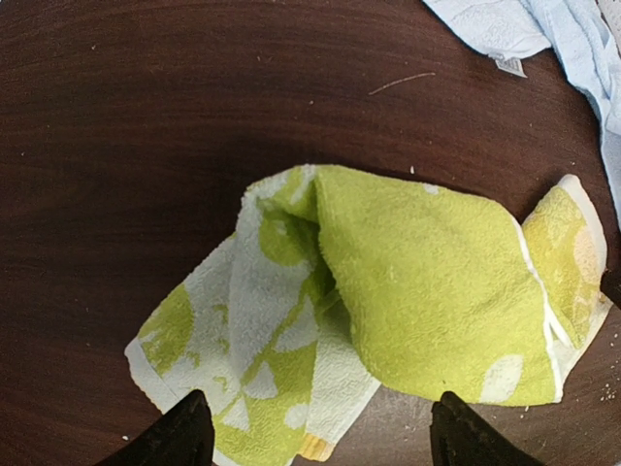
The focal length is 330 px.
Query: Project the fingertip-to-white tag at (516, 68) vector onto the approach axis: how long is it?
(A) 11.0 centimetres (B) 18.8 centimetres (C) 31.9 centimetres
Result: (B)
Query: How far left or right should I steer the arm to line up with the white tag at (516, 68)?
(A) left: 16.0 centimetres (B) right: 16.0 centimetres
Result: (B)
